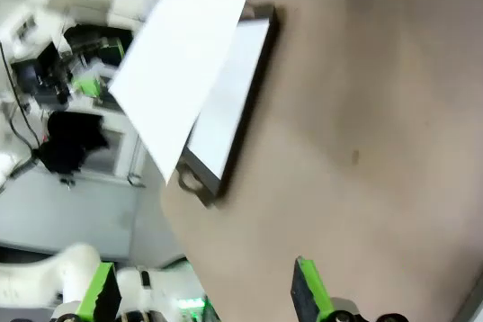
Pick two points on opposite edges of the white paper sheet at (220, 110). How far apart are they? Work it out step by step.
Actual size: about 31.4 cm
Edge pixels: (204, 162), (249, 21)
Apparent size = sqrt((249 - 204)^2 + (162 - 21)^2) = 148 px
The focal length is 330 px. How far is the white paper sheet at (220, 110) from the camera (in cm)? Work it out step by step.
Depth = focal length * actual size / apparent size = 330 * 31.4 / 148 = 70.0 cm
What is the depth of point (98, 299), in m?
0.111
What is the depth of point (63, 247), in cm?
481.7
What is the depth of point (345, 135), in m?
0.365
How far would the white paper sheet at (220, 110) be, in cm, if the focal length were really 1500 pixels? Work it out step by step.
Depth = focal length * actual size / apparent size = 1500 * 31.4 / 148 = 318.2 cm
